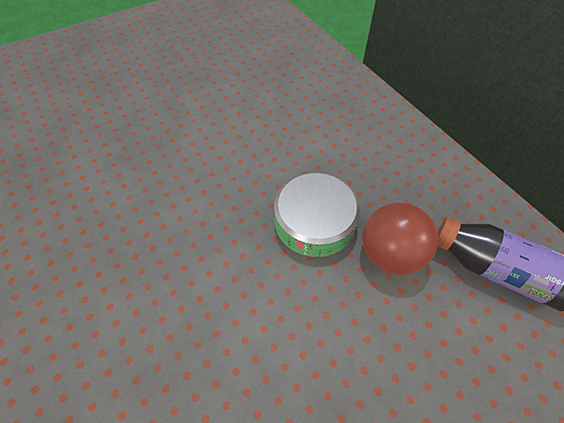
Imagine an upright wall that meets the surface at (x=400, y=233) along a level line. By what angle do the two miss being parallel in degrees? ~65 degrees
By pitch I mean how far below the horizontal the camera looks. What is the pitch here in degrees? ~57 degrees
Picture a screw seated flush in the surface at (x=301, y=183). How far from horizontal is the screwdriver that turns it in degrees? ~90 degrees
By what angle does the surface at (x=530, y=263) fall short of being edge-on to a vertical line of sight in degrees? ~65 degrees
